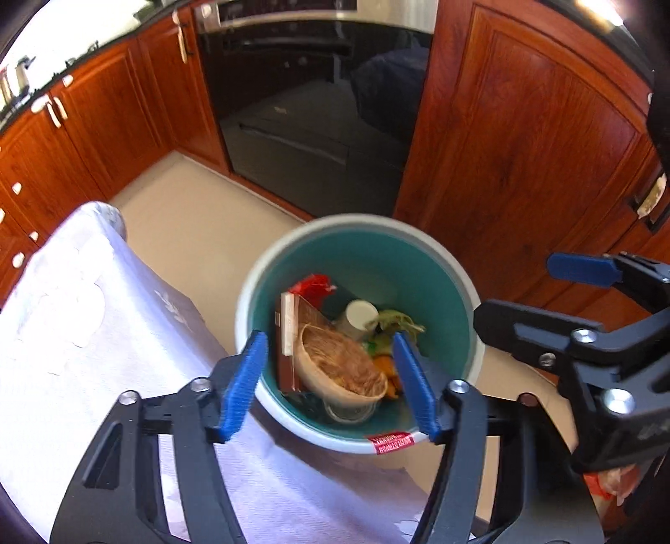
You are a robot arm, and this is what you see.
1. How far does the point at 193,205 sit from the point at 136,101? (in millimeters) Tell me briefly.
Straight-line distance, the point at 136,101 to the point at 193,205: 576 millimeters.
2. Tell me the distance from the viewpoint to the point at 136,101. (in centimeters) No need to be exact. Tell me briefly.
Seen from the camera, the point at 136,101 lies at a depth of 68 centimeters.
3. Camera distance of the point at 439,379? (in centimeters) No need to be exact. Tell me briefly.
In this image, the depth of the point at 439,379 is roughly 8 centimeters.
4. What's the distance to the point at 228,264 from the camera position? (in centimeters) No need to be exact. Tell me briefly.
The camera sees the point at 228,264 at a depth of 77 centimeters.
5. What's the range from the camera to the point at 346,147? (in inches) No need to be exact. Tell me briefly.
The estimated depth of the point at 346,147 from the camera is 18 inches.
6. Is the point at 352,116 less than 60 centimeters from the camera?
yes
